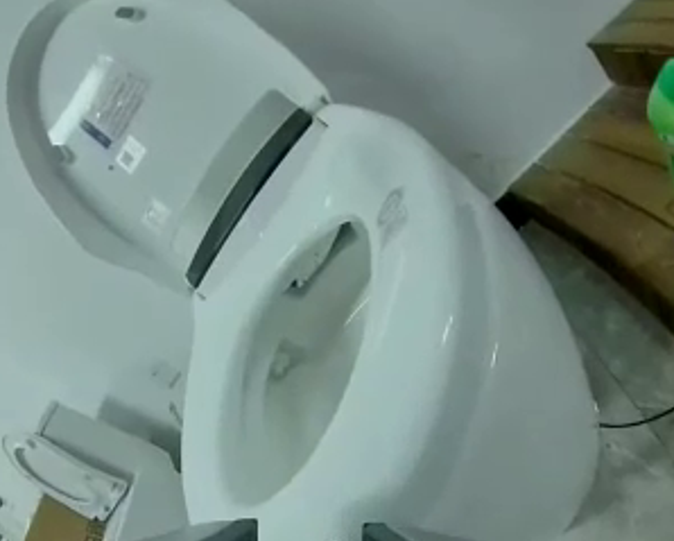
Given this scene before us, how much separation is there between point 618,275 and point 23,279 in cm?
126.1

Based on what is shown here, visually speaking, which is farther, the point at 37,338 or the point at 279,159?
the point at 37,338

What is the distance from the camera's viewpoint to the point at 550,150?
2.230 feet

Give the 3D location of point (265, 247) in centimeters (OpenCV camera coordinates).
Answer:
(-9.1, -3.1, 44.5)

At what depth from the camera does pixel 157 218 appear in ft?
1.81

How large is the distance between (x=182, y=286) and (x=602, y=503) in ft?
2.32

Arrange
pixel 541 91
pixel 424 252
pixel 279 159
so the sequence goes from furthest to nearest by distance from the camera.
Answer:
pixel 541 91 > pixel 279 159 > pixel 424 252

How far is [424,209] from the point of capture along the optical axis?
194mm

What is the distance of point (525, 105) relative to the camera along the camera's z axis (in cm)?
64.9

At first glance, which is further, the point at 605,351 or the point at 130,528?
the point at 130,528

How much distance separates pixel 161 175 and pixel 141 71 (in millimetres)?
174

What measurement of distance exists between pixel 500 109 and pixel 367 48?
0.910 ft

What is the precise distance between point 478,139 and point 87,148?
0.72 m

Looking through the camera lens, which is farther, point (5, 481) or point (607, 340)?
point (5, 481)

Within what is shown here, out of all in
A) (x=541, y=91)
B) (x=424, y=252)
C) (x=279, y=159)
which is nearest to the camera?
(x=424, y=252)

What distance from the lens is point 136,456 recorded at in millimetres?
828

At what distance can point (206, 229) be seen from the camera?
0.50 metres

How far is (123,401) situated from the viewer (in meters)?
0.91

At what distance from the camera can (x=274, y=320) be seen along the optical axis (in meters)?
0.45

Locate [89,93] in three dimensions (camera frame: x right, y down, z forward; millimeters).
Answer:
(-404, -325, 498)

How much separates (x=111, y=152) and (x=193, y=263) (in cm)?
25.2

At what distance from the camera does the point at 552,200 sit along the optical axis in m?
0.60

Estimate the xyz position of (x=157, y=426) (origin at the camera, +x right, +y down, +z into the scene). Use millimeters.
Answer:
(-608, 500, 971)
